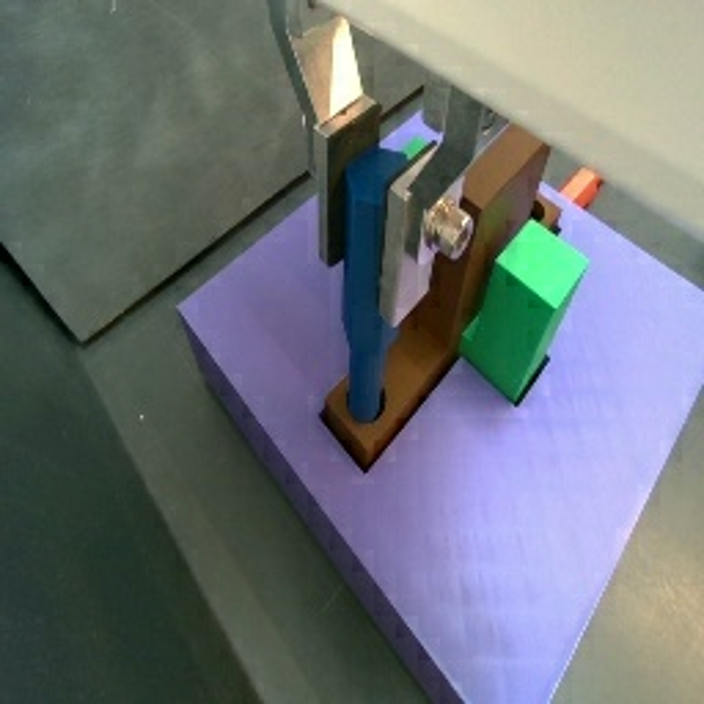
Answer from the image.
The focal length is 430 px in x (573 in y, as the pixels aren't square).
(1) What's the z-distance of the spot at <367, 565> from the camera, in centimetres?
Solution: 18.5 cm
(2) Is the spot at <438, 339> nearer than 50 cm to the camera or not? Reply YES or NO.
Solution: YES
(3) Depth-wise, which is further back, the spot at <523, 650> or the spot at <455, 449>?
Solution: the spot at <455, 449>
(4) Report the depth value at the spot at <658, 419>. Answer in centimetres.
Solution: 21.4 cm
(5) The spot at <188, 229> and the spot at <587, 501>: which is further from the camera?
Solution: the spot at <188, 229>
